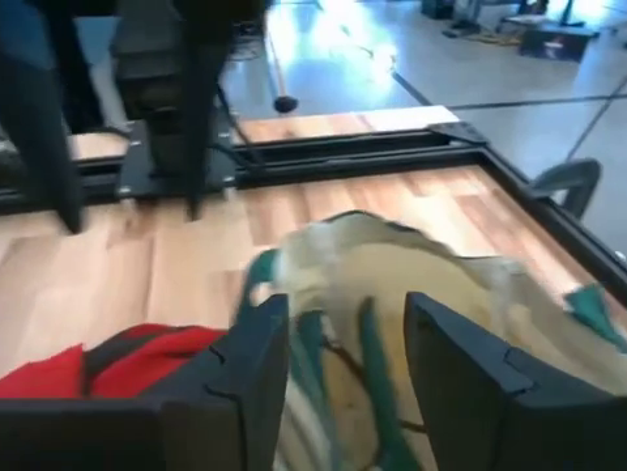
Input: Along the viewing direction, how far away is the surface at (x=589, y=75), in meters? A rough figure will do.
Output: 3.35 meters
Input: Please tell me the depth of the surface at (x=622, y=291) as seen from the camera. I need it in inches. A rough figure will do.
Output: 14 inches
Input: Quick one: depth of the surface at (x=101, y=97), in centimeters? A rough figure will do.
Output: 92 centimeters
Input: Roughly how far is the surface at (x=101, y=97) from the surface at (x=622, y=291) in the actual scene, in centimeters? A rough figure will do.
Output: 98 centimeters
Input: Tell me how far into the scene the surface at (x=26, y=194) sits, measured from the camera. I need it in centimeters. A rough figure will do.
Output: 43 centimeters
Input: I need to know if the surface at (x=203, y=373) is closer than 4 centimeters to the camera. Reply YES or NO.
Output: NO
